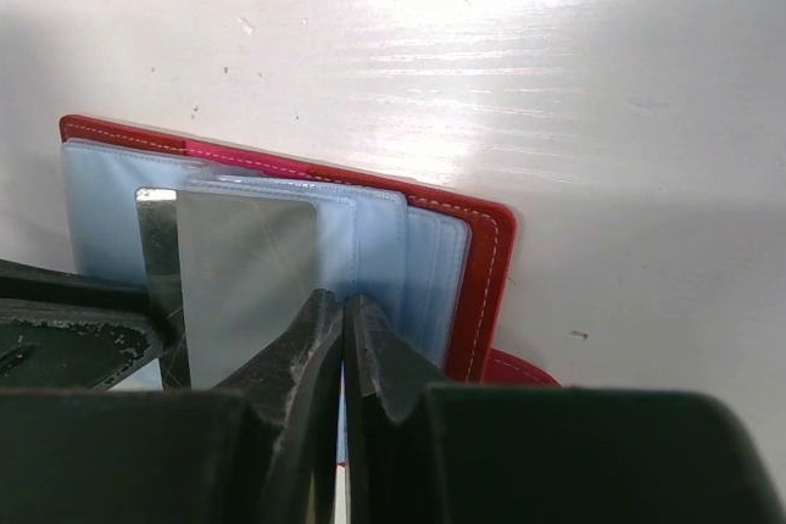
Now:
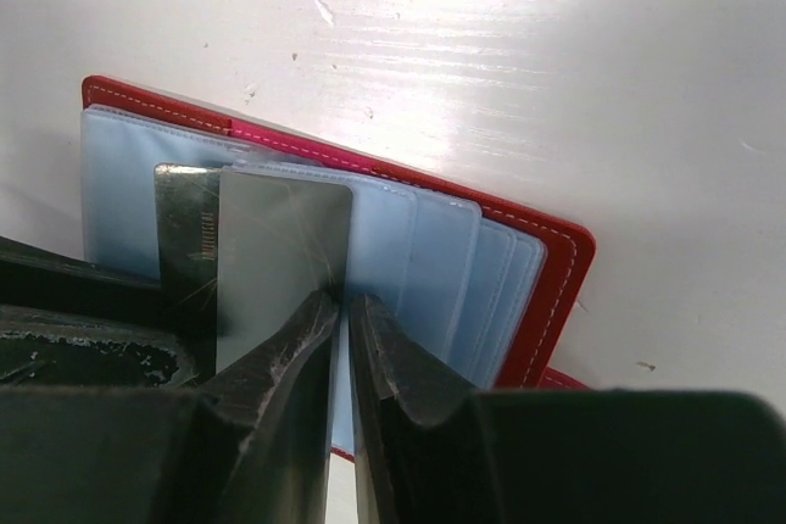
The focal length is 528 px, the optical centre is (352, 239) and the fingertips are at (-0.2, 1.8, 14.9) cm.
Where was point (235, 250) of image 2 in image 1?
[212, 265]
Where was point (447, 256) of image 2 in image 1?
[384, 248]
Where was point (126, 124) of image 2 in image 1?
[98, 153]
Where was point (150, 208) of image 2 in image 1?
[133, 230]
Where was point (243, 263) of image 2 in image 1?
[220, 276]
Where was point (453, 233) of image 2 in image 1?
[381, 222]
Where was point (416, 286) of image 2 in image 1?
[364, 281]
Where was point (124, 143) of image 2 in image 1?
[99, 170]
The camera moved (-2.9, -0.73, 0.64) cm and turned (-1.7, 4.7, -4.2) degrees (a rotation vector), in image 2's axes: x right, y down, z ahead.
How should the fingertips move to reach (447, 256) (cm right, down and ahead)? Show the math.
In image 1: (384, 248)
Lens distortion: small
Without the rotation = (384, 248) rotated by (1.7, -4.7, 4.2) degrees = (341, 233)
Shift in x = 341 - 447 = -106 px
Pixels from centre = 341 - 352 = -11 px
Depth = (focal length * move right - pixels from centre * move ahead) / shift = (528 * (-2.9) - (-11) * 0.64) / (-106) = (-1531.2 - (-7.04)) / (-106) = -1524.16 / (-106) = 14.4 cm
Right of the camera = (x - centre x) * depth / focal length = (447 - 352) * 14.4 / 528 = 2.6 cm
Down from the camera = (y - centre y) * depth / focal length = (256 - 239) * 14.4 / 528 = 0.5 cm
From the fingertips = (right, down, depth) - fingertips = (2.6, 0.5, 14.4) - (-0.2, 1.8, 14.9) = (2.8, -1.3, -0.5) cm
Between the fingers? maybe
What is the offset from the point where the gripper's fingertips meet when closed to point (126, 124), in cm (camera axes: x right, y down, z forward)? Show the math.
In image 1: (98, 153)
Lens distortion: small
Without the rotation = (98, 153) rotated by (1.7, -4.7, 4.2) degrees = (49, 112)
Shift in x = 49 - 126 = -77 px
Pixels from centre = 49 - 352 = -303 px
Depth = (focal length * move right - pixels from centre * move ahead) / shift = (528 * (-2.9) - (-303) * 0.64) / (-77) = (-1531.2 - (-193.92)) / (-77) = -1337.28 / (-77) = 17.4 cm
Right of the camera = (x - centre x) * depth / focal length = (126 - 352) * 17.4 / 528 = -7.4 cm
Down from the camera = (y - centre y) * depth / focal length = (124 - 239) * 17.4 / 528 = -3.8 cm
From the fingertips = (right, down, depth) - fingertips = (-7.4, -3.8, 17.4) - (-0.2, 1.8, 14.9) = (-7.2, -5.6, 2.5) cm
Between the fingers? no
